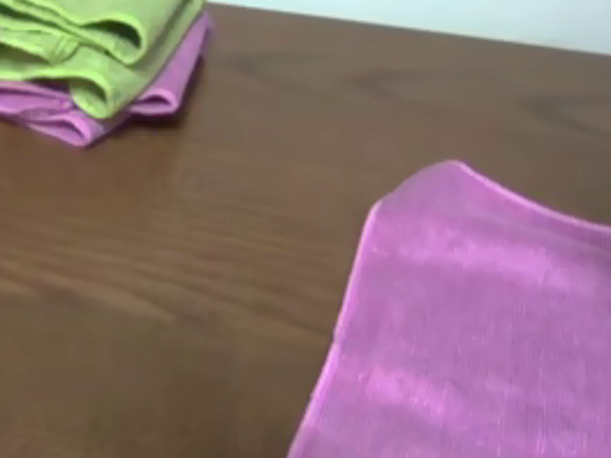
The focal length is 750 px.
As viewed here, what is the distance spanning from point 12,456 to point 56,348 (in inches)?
2.14

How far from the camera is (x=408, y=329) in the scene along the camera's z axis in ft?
1.15

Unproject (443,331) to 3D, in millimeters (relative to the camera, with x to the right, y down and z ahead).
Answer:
(58, 46, 353)

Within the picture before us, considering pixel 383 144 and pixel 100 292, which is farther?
pixel 383 144

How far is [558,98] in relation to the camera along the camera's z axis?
1.836ft

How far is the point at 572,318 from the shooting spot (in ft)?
1.24

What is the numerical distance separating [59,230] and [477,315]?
201 mm

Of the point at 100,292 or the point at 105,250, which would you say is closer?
the point at 100,292

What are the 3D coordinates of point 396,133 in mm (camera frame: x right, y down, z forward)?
(53, -59, 485)

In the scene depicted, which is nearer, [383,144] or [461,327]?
[461,327]

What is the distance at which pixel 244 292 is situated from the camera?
1.144 feet

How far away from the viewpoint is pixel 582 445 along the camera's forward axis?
0.32m

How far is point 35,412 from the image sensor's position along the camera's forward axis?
0.897 feet

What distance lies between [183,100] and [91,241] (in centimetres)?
14.9

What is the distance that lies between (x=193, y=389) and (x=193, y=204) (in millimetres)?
123

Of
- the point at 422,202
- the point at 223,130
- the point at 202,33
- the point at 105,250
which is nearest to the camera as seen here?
the point at 105,250

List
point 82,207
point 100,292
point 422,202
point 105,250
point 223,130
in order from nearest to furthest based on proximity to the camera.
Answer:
point 100,292 < point 105,250 < point 82,207 < point 422,202 < point 223,130

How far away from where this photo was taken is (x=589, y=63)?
613mm

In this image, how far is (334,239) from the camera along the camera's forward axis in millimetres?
393

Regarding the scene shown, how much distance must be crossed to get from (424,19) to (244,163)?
0.28 meters

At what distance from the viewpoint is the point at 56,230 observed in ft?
1.17

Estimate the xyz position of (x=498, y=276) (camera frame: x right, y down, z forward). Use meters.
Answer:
(0.090, 0.023, 0.391)

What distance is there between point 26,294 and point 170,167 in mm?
124
